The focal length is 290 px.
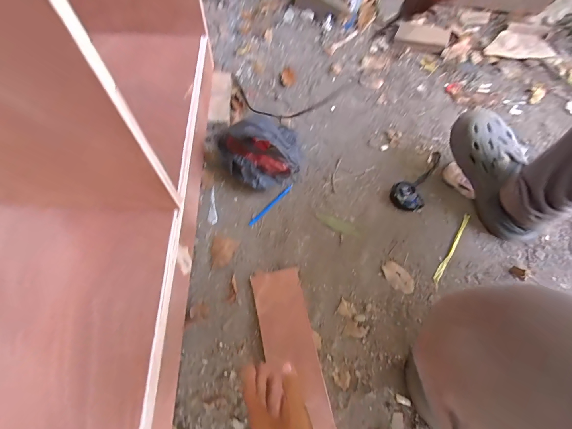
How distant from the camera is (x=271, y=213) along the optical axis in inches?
26.35

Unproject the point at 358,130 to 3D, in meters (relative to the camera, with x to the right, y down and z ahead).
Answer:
(0.196, -0.227, 0.782)

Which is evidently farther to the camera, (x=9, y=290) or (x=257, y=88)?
(x=257, y=88)

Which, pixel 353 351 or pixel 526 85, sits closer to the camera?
pixel 353 351

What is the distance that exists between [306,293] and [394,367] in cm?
20.4

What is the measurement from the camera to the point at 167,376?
22.13 inches

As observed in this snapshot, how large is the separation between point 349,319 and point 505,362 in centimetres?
39.1

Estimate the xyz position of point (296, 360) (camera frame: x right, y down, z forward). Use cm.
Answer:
(2.0, 26.6, 52.6)

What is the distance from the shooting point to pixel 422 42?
90.6 centimetres

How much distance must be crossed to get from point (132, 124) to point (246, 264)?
0.360 meters

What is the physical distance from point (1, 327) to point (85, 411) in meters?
0.199

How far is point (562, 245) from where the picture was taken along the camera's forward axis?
62.4 centimetres

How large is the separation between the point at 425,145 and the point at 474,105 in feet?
0.699

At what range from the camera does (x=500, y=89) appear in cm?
82.5

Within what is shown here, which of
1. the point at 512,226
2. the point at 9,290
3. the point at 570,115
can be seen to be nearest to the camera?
the point at 9,290

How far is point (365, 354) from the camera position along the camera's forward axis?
54.1 centimetres

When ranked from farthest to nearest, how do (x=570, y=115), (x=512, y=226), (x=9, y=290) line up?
1. (x=570, y=115)
2. (x=512, y=226)
3. (x=9, y=290)

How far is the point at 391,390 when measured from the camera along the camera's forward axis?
0.514m

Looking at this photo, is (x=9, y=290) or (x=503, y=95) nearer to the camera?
(x=9, y=290)

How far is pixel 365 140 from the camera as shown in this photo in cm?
77.4

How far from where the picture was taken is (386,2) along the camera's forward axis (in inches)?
40.07

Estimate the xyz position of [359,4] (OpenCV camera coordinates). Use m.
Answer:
(0.261, -0.744, 1.028)

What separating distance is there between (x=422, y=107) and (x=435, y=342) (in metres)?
0.781
